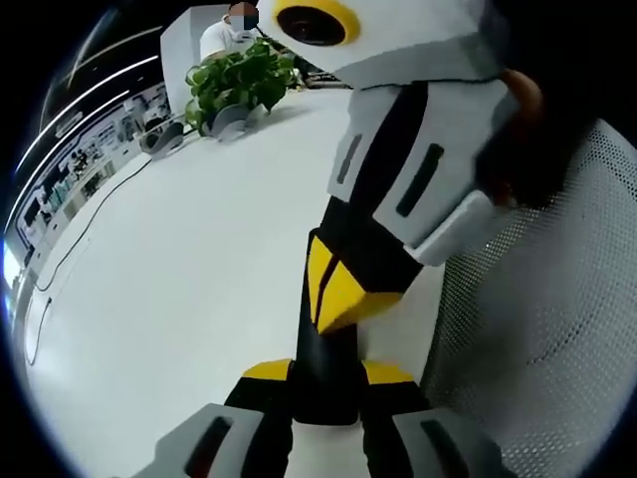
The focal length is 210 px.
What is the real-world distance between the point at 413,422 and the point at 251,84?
0.655 m

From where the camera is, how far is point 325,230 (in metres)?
0.099

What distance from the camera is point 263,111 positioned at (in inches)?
19.08

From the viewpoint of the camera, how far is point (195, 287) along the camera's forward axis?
160 millimetres

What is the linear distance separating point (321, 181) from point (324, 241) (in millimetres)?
182

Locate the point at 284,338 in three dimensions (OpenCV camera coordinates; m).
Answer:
(-0.031, 0.057, 0.135)

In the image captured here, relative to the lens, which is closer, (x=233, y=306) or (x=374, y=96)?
(x=374, y=96)

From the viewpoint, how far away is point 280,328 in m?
0.140

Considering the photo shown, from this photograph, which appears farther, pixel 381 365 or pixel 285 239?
pixel 285 239

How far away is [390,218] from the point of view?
6.5 cm

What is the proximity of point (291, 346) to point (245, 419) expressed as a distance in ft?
0.269

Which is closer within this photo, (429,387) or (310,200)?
(429,387)

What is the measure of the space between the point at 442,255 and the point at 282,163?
0.985ft

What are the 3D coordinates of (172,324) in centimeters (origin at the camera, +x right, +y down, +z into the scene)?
(-13.4, 5.8, 13.6)

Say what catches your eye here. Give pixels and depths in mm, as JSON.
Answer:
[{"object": "potted plant", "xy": [239, 85], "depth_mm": 372}, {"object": "white table", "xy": [170, 269], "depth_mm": 172}, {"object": "slim black remote", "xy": [324, 390], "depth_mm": 88}]

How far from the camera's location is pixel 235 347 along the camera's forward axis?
0.424 ft

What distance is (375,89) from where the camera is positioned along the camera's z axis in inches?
2.64

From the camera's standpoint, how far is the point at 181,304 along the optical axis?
5.85 inches
